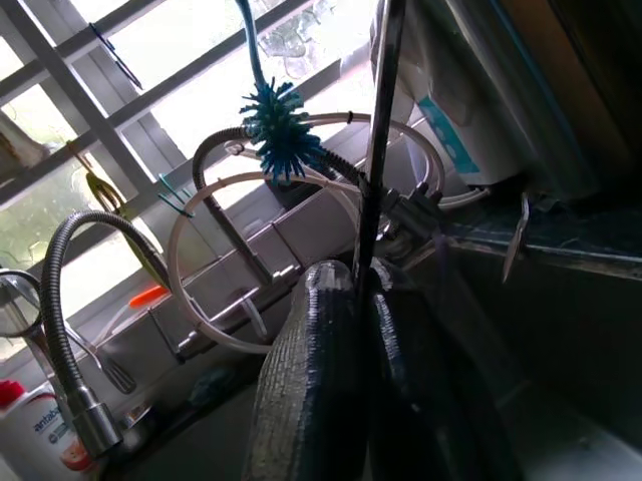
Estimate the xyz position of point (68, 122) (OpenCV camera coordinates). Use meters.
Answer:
(-0.341, -0.160, 0.535)

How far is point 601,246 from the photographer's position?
26.3 cm

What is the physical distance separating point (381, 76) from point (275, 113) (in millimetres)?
285

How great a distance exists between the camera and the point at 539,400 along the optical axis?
18.85 inches

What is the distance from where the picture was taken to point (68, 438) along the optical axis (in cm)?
47.8

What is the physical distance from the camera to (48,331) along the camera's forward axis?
1.007 feet

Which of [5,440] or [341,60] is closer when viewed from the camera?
[5,440]

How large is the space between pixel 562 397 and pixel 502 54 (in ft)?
1.197

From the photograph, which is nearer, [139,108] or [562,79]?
[562,79]

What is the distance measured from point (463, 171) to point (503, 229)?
4.50 inches

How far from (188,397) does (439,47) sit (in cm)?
49.1

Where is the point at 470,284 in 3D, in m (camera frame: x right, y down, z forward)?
(0.175, 0.050, 0.476)

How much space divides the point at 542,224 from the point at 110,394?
533 millimetres

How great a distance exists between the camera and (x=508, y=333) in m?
0.467

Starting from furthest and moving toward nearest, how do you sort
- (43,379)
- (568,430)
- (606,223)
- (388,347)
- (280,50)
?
(280,50) → (43,379) → (568,430) → (606,223) → (388,347)

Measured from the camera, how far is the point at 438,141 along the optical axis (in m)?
0.470

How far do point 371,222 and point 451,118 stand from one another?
0.357 metres

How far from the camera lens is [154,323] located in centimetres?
50.0

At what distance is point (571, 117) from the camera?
0.987 feet

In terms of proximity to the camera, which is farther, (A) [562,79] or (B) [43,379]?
(B) [43,379]

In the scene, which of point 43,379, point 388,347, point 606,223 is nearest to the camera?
point 388,347

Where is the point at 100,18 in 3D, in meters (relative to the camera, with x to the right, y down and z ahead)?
(-0.285, -0.287, 0.510)

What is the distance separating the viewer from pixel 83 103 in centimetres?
51.0
